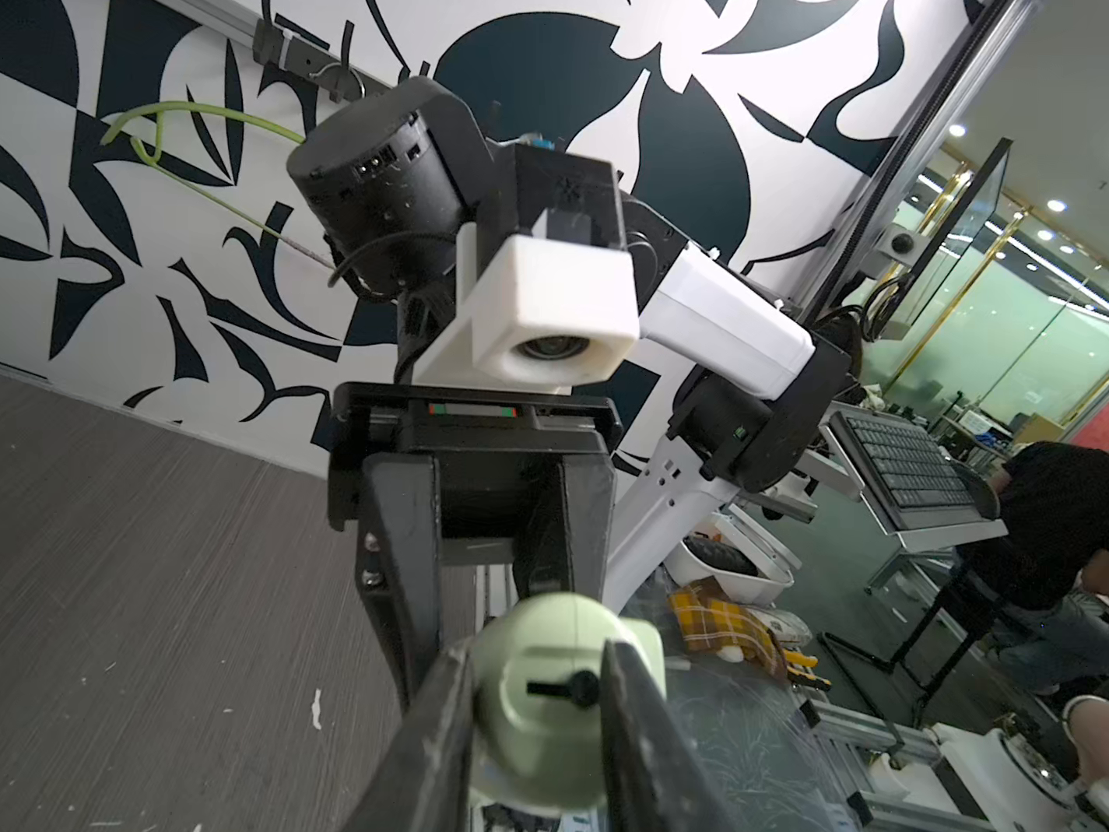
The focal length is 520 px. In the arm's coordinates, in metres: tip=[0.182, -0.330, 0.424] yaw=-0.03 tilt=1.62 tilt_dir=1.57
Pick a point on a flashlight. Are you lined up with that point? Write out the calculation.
Flashlight: at (543, 746)
Going straight down, the gripper lands at: (524, 683)
Gap right in the image ≈ 0.006 m
Gap up in the image ≈ -0.007 m
Image right, in the arm's axes = (cos(yaw), sin(yaw)) = (cos(-0.03), sin(-0.03)) = (1.000, -0.030)
Image up, in the arm's axes = (-sin(yaw), cos(yaw)) = (0.030, 1.000)
Move = gap right × image right + gap up × image up = 0.006 × (1.000, -0.030) + (-0.007) × (0.030, 1.000) = (0.006, -0.007) m
Target = tip + move = (0.182, -0.330) + (0.006, -0.007) = (0.188, -0.337) m
Length of the move = √(0.006² + (-0.007)²) = 0.009 m
Lined up (within 0.02 m)? 0.009 < 0.02, so yes
